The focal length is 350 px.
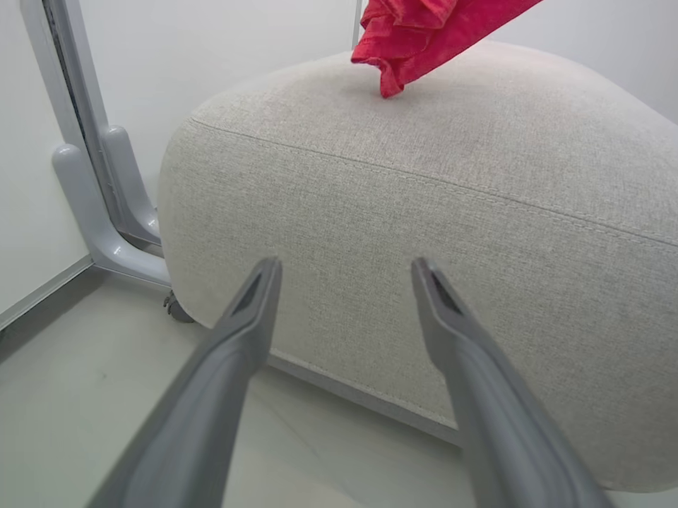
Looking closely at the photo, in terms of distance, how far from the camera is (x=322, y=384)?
1.290 ft

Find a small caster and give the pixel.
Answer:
(179, 310)

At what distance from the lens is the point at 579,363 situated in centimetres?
22.3

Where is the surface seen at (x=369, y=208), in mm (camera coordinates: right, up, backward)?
(22, 32, -244)

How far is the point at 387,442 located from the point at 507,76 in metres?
0.444

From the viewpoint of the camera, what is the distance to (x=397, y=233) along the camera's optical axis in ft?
0.785

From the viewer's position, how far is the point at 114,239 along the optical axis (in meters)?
0.541

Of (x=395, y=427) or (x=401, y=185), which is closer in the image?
(x=401, y=185)

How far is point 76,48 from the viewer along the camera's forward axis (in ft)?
1.394

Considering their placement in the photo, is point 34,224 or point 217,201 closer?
point 217,201

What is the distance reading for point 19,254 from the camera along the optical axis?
1.412ft

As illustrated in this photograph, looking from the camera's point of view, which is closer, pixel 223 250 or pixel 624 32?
pixel 223 250

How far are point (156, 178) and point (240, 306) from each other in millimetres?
620

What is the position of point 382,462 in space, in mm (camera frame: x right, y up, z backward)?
(50, -241, -399)

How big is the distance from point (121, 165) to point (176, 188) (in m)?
0.293

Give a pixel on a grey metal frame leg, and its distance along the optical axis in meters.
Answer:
(97,197), 0.507 meters

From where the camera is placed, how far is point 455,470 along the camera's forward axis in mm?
393

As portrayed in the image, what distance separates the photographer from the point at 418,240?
9.27 inches

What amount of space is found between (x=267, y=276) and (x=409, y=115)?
225 millimetres
